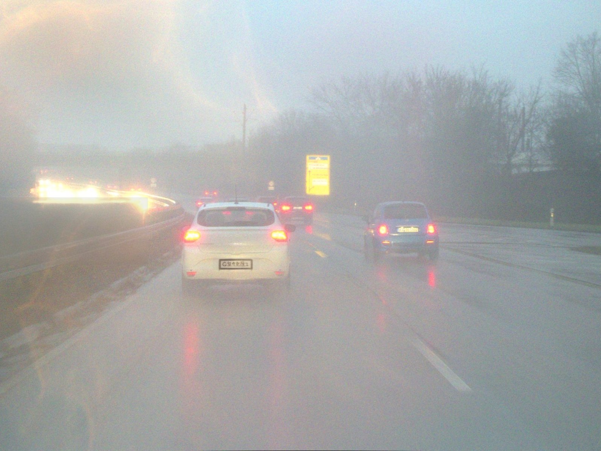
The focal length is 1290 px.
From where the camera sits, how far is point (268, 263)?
19099 mm

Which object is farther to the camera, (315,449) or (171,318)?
(171,318)

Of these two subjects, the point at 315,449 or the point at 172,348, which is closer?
the point at 315,449

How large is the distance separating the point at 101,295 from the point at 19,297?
4.58ft

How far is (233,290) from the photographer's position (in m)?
19.0

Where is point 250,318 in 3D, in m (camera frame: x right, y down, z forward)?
(-0.75, 1.37, 19.09)

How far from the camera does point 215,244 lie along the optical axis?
19.1m

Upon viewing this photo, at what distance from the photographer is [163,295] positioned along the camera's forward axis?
62.1ft

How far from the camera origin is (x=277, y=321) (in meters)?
19.1

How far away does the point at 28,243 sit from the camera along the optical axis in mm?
19237

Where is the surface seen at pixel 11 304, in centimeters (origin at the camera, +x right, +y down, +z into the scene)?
(-379, 103, 1687)

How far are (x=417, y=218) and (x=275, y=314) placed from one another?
485 inches

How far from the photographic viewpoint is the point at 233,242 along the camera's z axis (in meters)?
19.0

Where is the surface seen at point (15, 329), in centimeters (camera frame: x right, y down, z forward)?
(-315, 114, 1424)

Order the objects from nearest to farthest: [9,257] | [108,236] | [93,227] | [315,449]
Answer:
[315,449] → [9,257] → [93,227] → [108,236]

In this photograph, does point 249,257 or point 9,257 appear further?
point 249,257

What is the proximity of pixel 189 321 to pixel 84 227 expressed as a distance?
21.2 feet

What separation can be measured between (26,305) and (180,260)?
9.41 feet

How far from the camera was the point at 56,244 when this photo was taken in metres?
21.9

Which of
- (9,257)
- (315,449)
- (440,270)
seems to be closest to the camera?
(315,449)

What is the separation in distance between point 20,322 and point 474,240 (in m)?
17.4

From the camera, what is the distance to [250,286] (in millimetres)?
19087

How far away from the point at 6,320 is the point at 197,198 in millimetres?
4562
